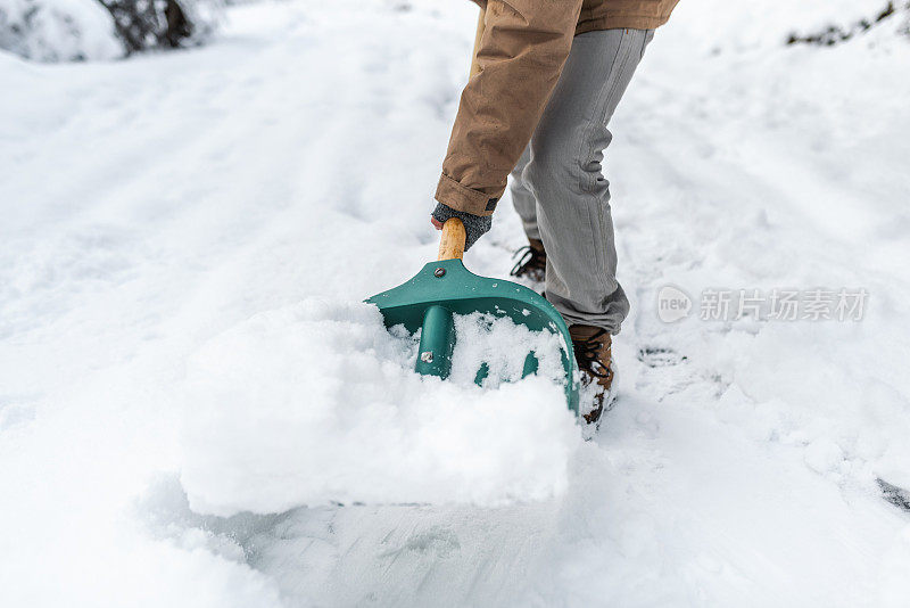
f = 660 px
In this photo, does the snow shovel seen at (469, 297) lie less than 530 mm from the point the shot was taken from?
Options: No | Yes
No
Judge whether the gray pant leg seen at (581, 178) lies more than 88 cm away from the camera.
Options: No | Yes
Yes
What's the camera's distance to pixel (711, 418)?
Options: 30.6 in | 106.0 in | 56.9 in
56.9 in
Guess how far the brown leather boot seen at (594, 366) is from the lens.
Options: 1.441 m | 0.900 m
1.441 m
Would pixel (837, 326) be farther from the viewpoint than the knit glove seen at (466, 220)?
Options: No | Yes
Yes
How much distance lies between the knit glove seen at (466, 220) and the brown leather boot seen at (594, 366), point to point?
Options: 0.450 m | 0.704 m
0.450 m
